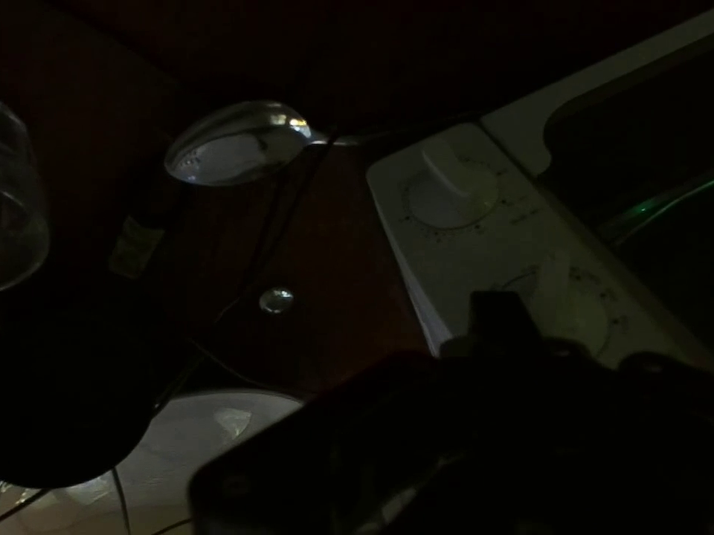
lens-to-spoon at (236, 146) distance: 23 cm
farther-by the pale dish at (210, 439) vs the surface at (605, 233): 19 cm
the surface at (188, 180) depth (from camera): 24 cm
